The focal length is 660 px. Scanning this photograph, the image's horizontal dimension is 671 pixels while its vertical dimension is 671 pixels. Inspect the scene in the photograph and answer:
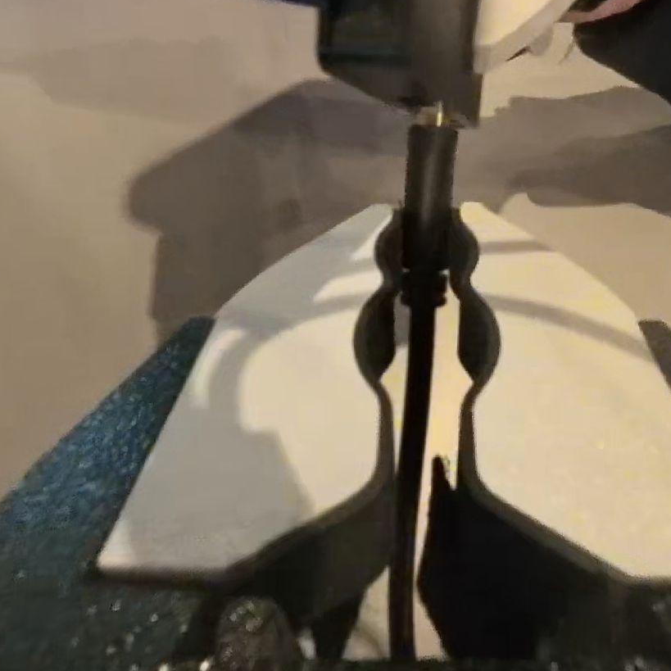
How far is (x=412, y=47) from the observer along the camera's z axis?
0.088 metres

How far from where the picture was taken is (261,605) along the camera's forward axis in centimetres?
6.5

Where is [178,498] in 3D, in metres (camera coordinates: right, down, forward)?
(-0.016, 0.016, 0.076)

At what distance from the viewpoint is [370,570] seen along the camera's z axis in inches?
3.14

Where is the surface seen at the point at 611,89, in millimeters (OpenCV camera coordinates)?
(149, -132, 322)

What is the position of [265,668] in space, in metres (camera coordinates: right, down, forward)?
(-0.005, 0.026, 0.058)

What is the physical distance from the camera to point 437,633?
20.4 centimetres

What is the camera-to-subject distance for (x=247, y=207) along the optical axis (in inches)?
10.49

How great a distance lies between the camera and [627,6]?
22.4 cm

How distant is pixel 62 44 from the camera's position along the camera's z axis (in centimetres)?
29.6

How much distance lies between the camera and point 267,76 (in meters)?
0.301

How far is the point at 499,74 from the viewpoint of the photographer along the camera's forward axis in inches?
12.58
